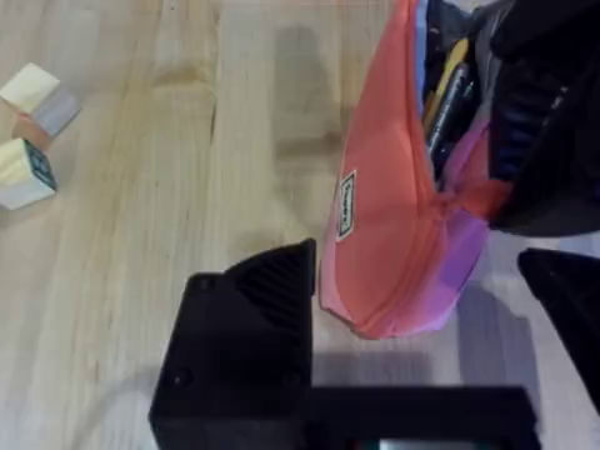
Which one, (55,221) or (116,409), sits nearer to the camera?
(116,409)

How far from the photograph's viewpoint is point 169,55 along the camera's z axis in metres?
0.348

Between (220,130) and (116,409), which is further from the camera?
(220,130)

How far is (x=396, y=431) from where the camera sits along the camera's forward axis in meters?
0.098

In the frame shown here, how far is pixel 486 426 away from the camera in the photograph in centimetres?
9.8

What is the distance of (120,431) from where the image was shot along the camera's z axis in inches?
10.00

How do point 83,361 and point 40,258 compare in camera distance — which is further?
point 40,258

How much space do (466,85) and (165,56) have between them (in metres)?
0.219

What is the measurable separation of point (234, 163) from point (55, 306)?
14.2 cm

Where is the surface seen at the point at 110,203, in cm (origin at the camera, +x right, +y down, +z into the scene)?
(-12.4, -1.4, 30.5)

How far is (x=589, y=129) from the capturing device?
4.36 inches

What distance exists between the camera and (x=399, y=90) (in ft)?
0.714

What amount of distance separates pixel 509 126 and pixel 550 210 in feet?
0.154

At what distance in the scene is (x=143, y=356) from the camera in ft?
0.881

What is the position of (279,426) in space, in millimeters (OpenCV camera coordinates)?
(-5, 46, 105)

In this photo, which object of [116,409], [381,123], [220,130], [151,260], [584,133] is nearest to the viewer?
[584,133]

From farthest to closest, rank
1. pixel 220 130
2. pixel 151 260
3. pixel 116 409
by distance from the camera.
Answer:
pixel 220 130, pixel 151 260, pixel 116 409

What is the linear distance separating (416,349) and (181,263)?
0.503 ft

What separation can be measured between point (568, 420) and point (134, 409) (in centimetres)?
24.4

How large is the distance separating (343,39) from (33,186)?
240 mm

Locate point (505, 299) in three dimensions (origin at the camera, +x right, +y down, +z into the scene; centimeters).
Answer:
(12.7, 4.6, 27.6)

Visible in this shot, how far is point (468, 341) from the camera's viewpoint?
0.877 feet

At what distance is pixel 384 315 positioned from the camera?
9.21 inches
